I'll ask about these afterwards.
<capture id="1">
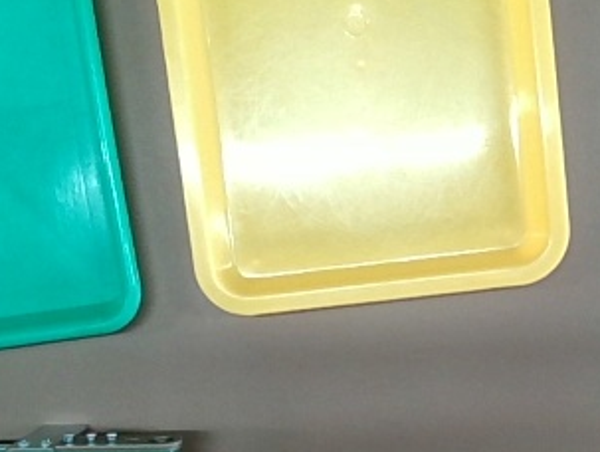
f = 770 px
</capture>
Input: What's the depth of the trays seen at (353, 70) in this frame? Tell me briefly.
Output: Looks like 561 millimeters.
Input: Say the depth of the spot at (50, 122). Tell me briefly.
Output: The camera is 582 millimeters from the spot at (50, 122).
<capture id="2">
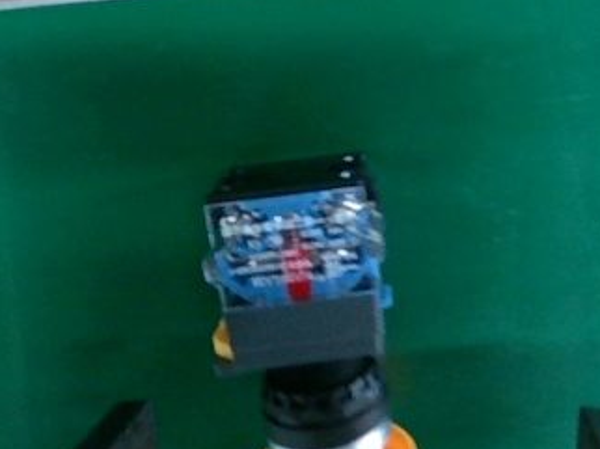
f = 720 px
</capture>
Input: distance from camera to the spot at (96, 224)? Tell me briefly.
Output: It's roughly 183 millimeters from the lens.
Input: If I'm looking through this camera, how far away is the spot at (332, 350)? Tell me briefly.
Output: 155 millimeters, roughly.
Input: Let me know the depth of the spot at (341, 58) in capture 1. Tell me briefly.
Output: Around 562 millimeters.
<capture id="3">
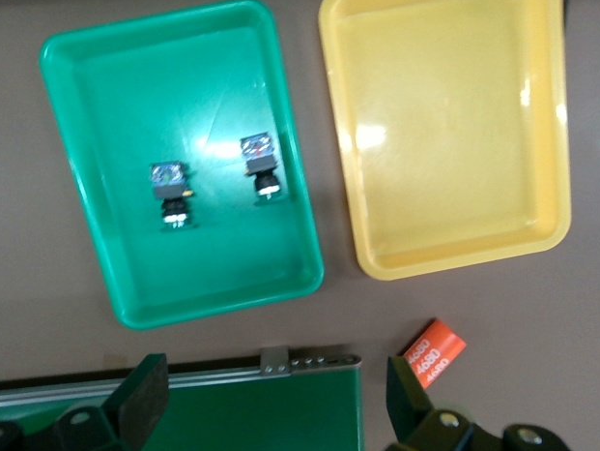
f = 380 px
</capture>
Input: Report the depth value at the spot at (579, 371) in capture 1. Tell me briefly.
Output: That's 544 millimeters.
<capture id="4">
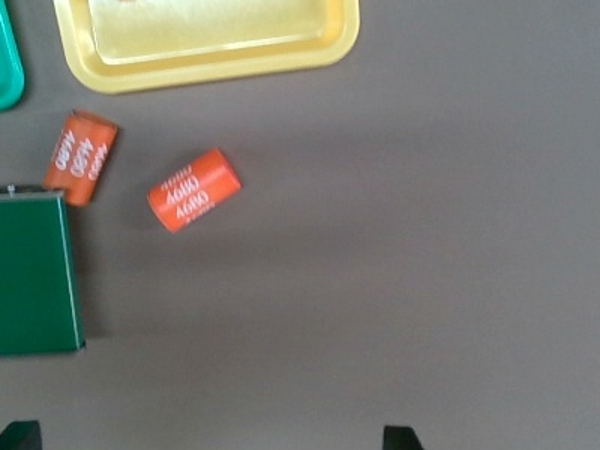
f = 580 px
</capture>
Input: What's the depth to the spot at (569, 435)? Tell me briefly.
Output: Maybe 732 millimeters.
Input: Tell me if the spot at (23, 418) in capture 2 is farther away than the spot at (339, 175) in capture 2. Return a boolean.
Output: true
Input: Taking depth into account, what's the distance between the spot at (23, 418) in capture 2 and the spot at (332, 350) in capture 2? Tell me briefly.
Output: Close to 95 millimeters.
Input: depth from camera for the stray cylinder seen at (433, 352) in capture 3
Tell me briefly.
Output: Estimated at 454 millimeters.
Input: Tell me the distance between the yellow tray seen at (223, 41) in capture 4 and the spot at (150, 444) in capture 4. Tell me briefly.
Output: Close to 452 millimeters.
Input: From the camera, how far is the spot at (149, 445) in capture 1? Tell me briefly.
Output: Estimated at 512 millimeters.
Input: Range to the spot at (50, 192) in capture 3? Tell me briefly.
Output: Roughly 438 millimeters.
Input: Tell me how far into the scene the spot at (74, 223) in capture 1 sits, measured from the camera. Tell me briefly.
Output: Close to 581 millimeters.
